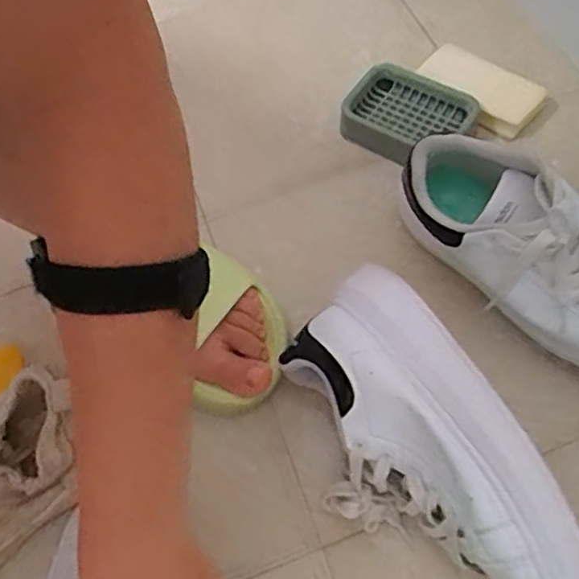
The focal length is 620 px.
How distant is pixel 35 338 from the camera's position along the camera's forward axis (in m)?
0.58

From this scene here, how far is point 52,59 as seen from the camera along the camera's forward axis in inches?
10.81

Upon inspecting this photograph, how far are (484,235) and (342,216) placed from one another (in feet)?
0.53

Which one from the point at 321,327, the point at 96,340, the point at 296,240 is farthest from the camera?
the point at 296,240

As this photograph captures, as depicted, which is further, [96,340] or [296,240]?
[296,240]

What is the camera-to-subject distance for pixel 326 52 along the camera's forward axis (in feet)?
2.21

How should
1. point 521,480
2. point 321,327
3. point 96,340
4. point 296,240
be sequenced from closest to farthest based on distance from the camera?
point 96,340 → point 521,480 → point 321,327 → point 296,240

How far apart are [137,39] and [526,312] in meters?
0.34

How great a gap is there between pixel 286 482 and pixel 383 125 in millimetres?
335

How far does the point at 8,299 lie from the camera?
22.89 inches

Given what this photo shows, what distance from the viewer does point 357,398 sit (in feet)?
1.39

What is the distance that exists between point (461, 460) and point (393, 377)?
66 mm

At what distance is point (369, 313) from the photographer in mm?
446

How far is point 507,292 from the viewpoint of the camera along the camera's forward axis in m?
0.46

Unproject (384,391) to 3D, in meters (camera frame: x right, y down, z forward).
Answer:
(0.063, 0.067, 0.414)

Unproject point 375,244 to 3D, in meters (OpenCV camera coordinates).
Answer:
(0.079, -0.041, 0.564)

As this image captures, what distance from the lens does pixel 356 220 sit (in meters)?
0.58

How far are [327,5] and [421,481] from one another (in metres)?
0.56

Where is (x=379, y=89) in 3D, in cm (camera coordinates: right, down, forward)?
(9.0, -20.0, 61.2)

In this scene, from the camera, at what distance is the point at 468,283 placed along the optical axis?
1.726ft

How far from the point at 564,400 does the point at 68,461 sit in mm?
370

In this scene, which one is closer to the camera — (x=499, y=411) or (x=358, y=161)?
(x=499, y=411)

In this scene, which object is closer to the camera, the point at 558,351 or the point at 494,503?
the point at 494,503
